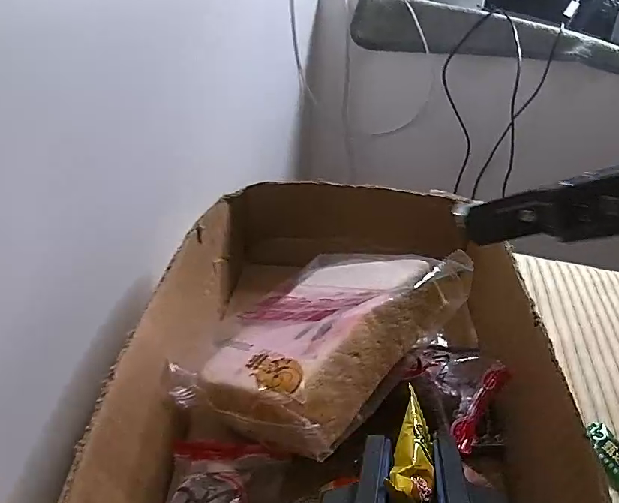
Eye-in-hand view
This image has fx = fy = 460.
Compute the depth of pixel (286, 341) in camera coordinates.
17.5 cm from the camera.
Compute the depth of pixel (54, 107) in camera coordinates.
17.9 cm from the camera.
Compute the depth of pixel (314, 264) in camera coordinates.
25.5 cm from the camera.
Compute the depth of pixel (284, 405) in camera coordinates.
14.6 cm from the camera.
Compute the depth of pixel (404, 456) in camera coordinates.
10.5 cm from the camera.
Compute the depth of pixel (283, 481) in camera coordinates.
16.4 cm from the camera.
